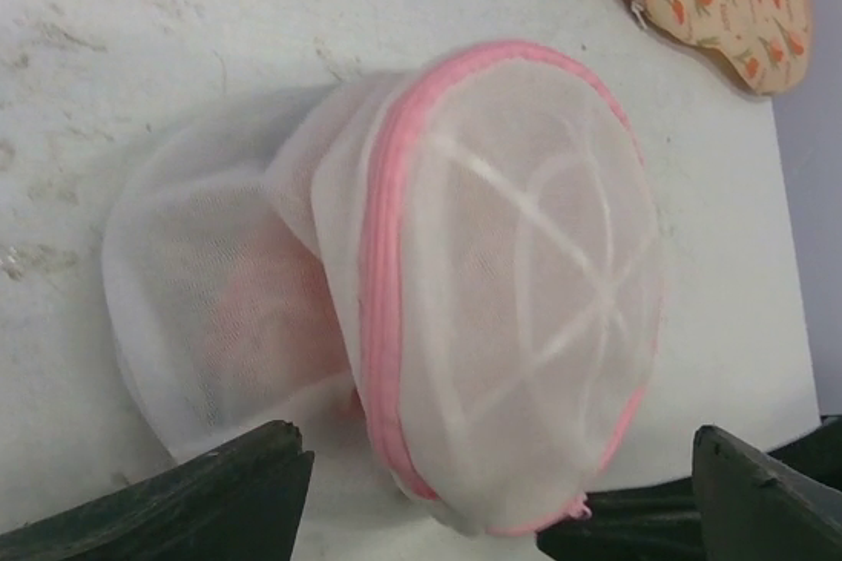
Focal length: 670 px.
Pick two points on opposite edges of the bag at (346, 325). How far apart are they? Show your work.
Physical span ≈ 18.6 cm
Endpoints: (125, 378), (660, 252)
Span in pixels = √((660 − 125)² + (378 − 252)²) = 550 px
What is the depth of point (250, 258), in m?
0.191
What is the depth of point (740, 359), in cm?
55.9
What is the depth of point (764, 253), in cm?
61.0
